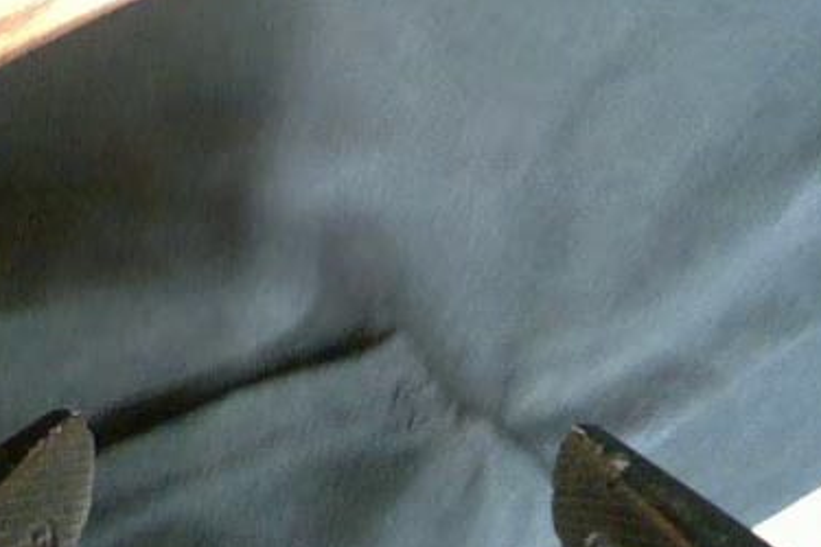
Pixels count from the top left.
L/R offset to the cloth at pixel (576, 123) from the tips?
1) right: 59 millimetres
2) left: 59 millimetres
1
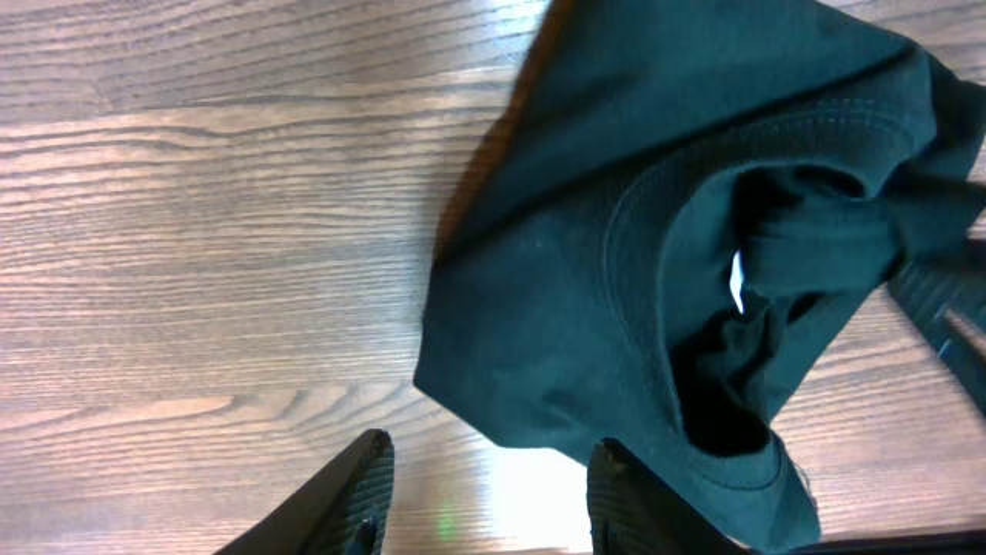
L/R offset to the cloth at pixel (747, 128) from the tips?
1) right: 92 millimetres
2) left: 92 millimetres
1
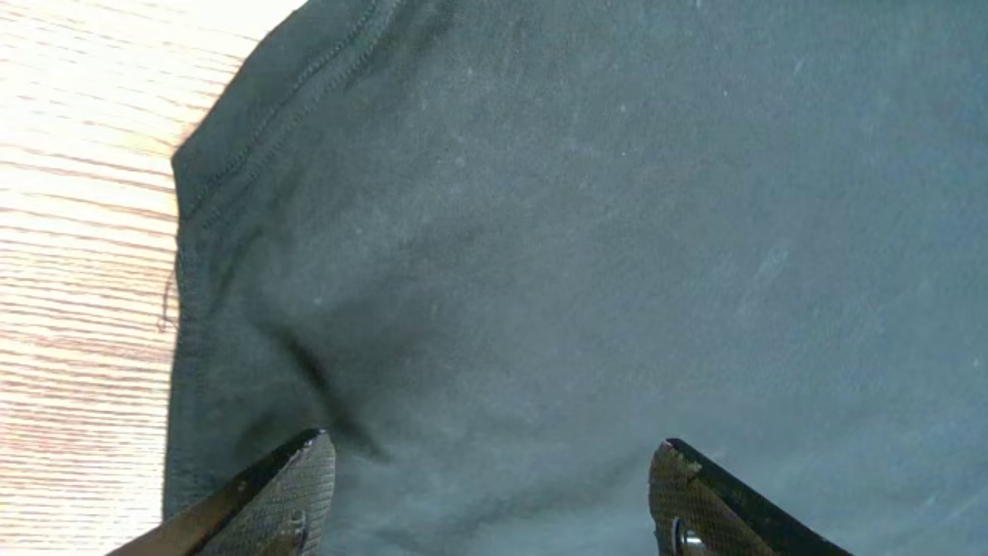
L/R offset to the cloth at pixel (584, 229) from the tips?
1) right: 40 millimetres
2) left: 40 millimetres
1
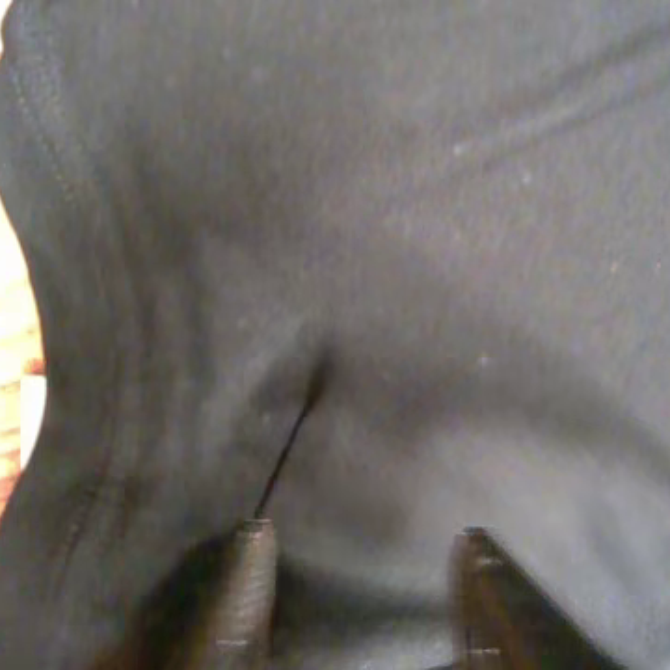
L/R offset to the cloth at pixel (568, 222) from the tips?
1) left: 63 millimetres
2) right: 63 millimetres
2
